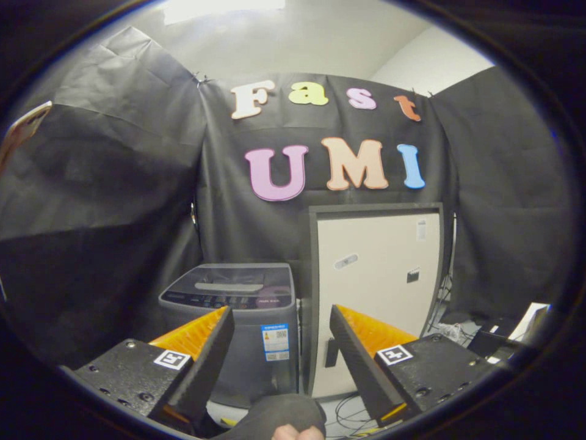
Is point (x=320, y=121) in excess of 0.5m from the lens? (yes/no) yes
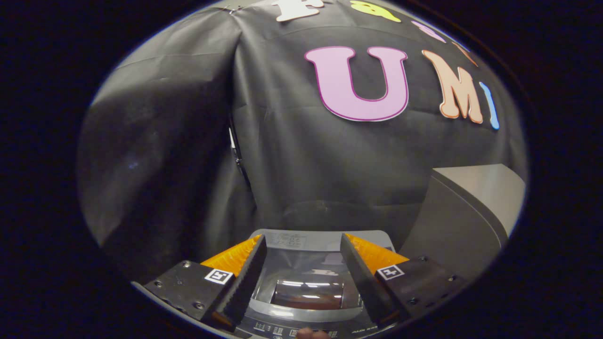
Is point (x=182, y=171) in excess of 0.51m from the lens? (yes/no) no
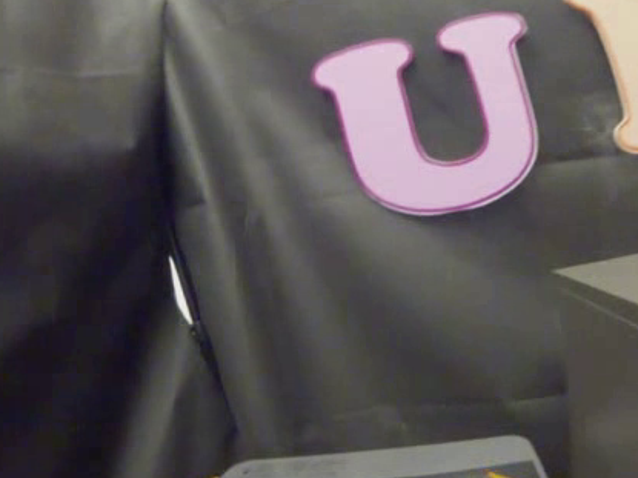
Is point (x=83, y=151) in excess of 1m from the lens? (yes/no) no
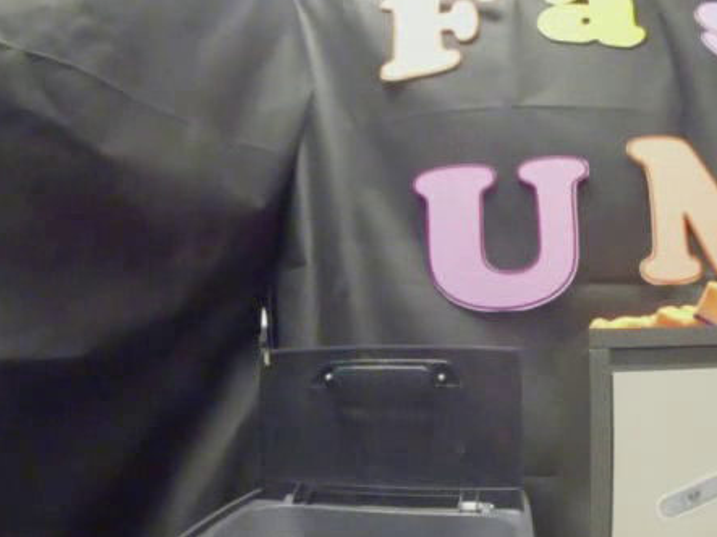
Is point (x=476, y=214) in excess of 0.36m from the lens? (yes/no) yes
